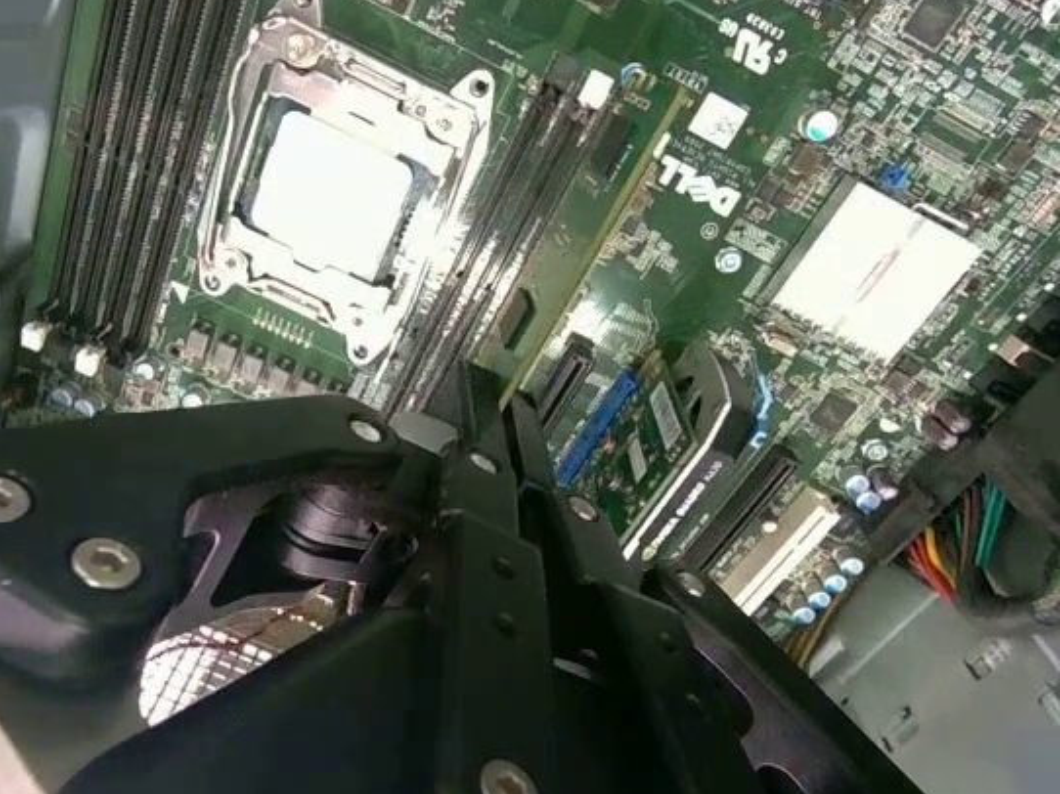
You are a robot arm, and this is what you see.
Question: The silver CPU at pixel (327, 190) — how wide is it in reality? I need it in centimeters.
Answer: Maybe 4.4 centimeters.

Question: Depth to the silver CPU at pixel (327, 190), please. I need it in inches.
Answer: Somewhere near 9.4 inches.

